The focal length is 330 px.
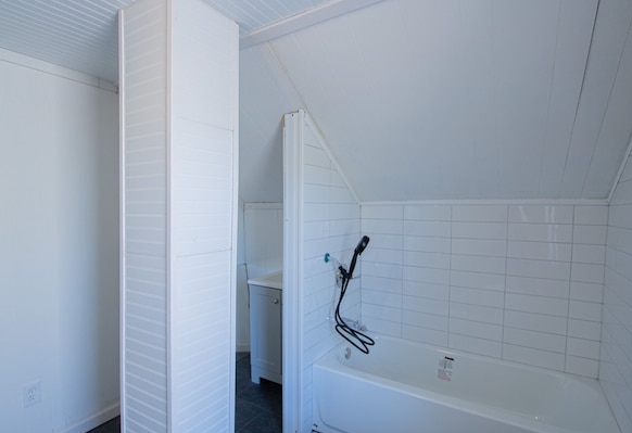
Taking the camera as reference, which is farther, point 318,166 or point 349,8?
point 318,166

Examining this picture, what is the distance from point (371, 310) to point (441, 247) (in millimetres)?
741

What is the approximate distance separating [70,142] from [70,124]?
0.35ft

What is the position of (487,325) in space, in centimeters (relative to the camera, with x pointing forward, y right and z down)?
(222, 114, 73)

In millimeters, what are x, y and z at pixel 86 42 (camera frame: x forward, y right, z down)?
(1628, -1123, -848)

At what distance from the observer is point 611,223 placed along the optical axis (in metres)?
1.82

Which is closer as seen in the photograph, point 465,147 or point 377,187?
point 465,147

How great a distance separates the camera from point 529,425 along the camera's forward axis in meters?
1.53

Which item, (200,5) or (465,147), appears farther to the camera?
(465,147)

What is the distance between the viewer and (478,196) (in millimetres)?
2185

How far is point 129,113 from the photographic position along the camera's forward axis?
137 cm

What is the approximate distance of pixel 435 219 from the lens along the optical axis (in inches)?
92.8

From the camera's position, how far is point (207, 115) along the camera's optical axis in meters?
1.38

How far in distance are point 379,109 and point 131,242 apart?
137cm

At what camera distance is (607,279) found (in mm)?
1861

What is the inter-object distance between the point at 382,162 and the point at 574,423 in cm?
183

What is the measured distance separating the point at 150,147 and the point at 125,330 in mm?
786

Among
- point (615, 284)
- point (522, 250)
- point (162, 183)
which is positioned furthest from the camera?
point (522, 250)

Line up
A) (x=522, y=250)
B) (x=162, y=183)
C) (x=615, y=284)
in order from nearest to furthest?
(x=162, y=183)
(x=615, y=284)
(x=522, y=250)

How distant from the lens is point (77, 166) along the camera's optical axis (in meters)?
2.00

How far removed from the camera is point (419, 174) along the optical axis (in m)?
2.14

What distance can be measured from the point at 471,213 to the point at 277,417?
6.26ft

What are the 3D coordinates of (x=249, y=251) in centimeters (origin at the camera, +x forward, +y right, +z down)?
(332, -67, 35)
